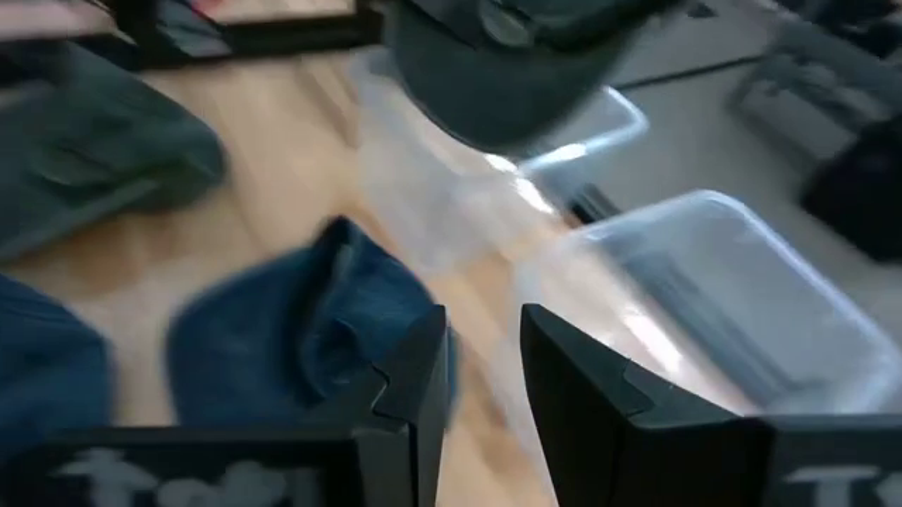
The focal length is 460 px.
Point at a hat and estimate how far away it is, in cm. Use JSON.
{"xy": [286, 330], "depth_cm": 36.3}
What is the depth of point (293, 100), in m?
0.58
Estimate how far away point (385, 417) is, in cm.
5.9
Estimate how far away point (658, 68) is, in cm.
303.5
